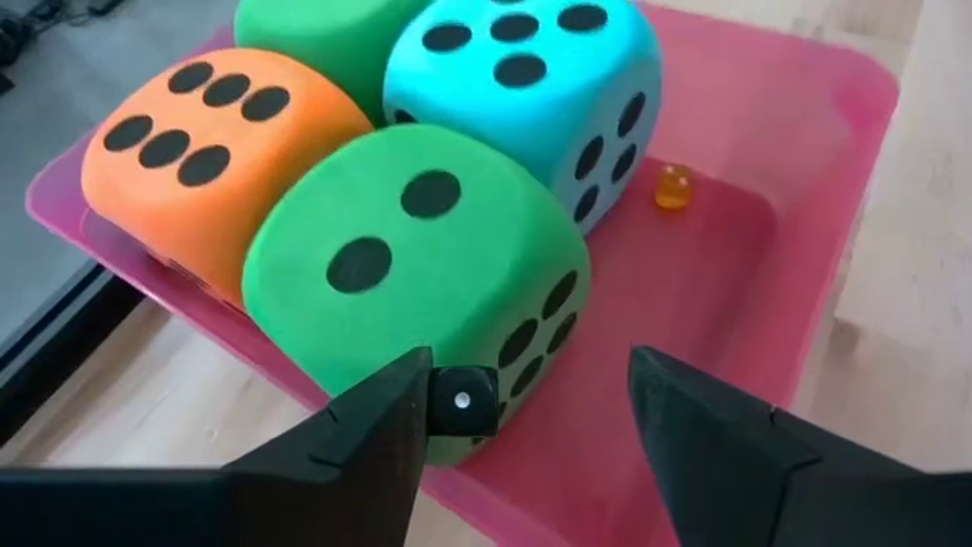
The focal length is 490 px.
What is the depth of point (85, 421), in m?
0.205
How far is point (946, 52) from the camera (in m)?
0.245
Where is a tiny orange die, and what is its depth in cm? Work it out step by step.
Location: (673, 186)
Edge pixels: (673, 164), (673, 210)
Size in pixels = 210 - 164 = 46 px
True size ≈ 2.0 cm
Depth = focal length · true size / size in pixels = 490 · 2.0 / 46 = 21.3 cm
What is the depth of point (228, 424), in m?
0.196
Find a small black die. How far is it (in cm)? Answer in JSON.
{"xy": [460, 398], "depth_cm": 9.6}
